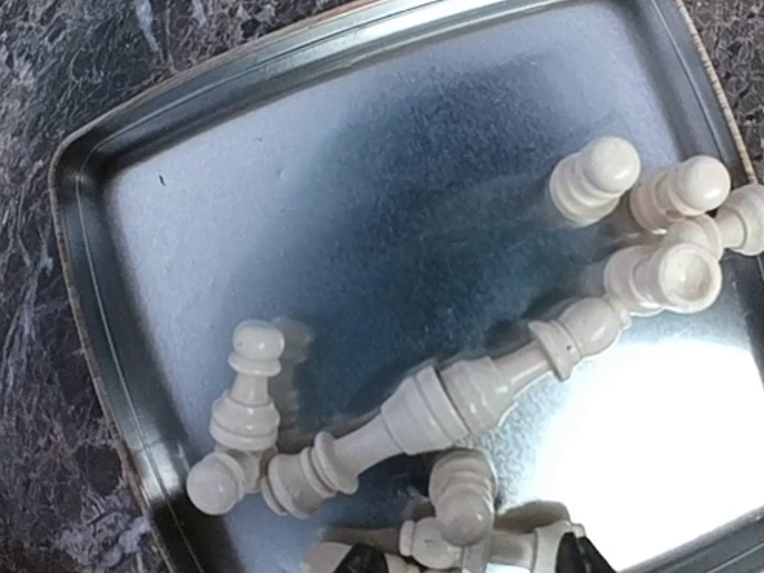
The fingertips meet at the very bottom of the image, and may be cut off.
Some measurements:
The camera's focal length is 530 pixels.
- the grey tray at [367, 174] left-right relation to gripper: left
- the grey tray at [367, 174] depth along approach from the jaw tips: 60 mm
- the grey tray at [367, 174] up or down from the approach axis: up
